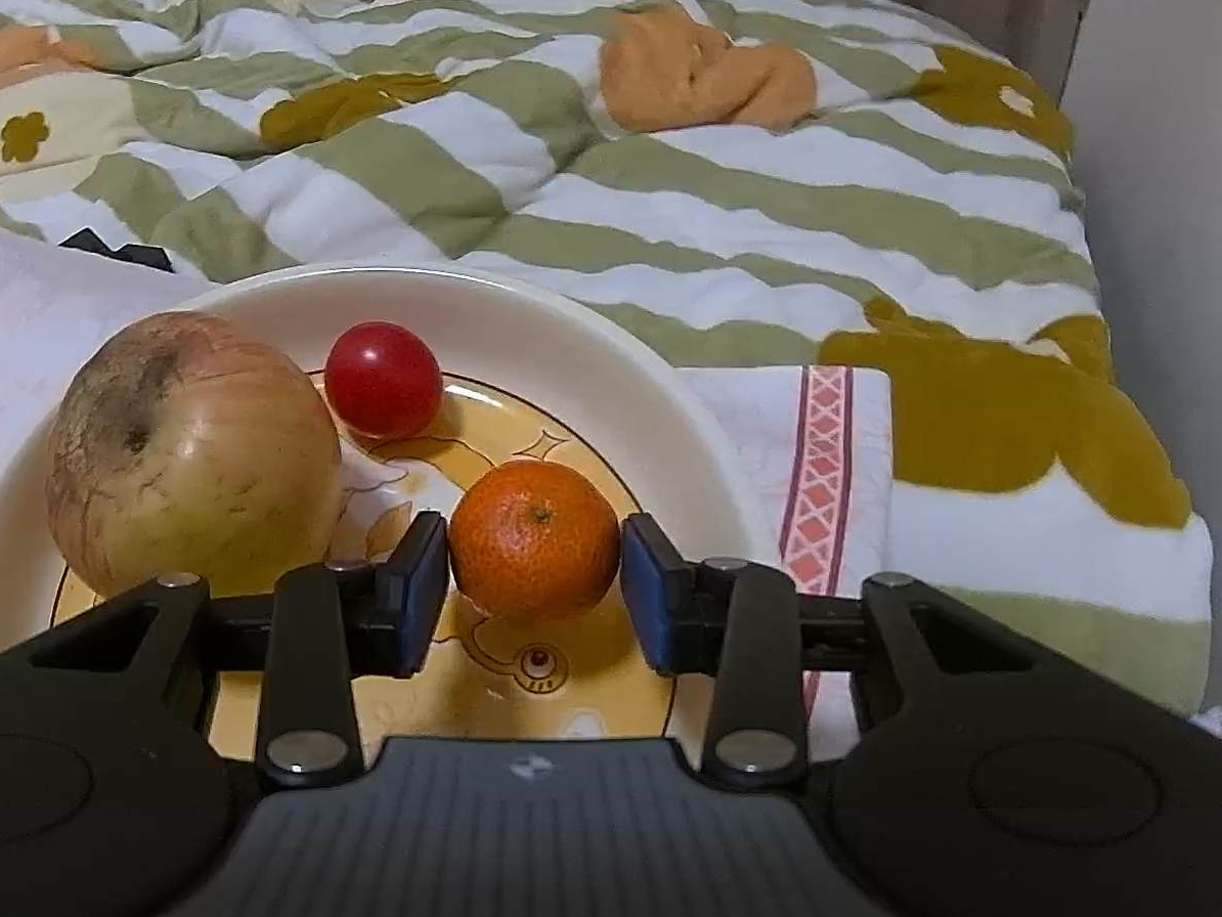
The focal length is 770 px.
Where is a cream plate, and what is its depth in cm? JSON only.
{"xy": [621, 376], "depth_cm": 19.9}
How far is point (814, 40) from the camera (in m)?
0.74
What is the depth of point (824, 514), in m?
0.20
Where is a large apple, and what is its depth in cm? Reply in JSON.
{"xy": [191, 452], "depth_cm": 14.0}
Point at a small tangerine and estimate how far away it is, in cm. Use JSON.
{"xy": [534, 539], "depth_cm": 13.0}
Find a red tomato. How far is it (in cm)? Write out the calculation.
Pixel: (383, 378)
Edges: (349, 329), (418, 436)
Apparent size = sqrt((418 - 349)^2 + (436 - 329)^2) = 127 px
Real size: about 3.5 cm
Distance from the camera = focal length * real size / apparent size = 770 * 3.5 / 127 = 21.2 cm
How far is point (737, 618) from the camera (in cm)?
8.4
